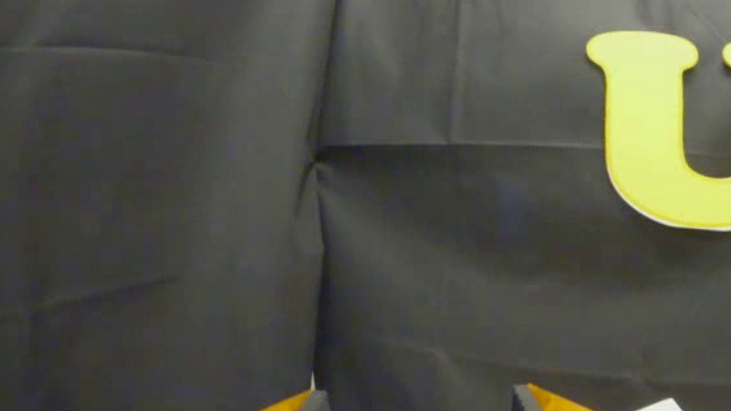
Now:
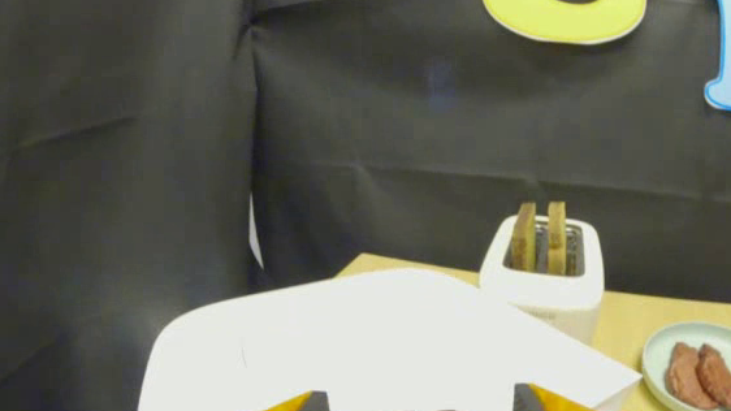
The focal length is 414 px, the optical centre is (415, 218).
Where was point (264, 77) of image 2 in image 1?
[332, 233]
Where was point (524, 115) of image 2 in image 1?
[645, 311]
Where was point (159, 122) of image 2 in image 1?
[206, 283]
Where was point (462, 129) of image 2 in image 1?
[571, 324]
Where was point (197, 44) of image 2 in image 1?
[251, 187]
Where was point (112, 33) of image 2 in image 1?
[143, 171]
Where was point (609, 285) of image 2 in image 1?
out of view
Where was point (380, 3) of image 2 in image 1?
[479, 156]
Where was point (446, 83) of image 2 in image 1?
[558, 270]
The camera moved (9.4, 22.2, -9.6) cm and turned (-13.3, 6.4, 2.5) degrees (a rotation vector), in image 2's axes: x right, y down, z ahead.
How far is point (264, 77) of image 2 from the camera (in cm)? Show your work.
Match in image 1: (332, 233)
Lens distortion: too large to triangulate
Depth by eye ≈ 88.5 cm
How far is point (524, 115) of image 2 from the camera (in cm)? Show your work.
Match in image 1: (645, 311)
Lens distortion: too large to triangulate
Depth by eye ≈ 70.2 cm
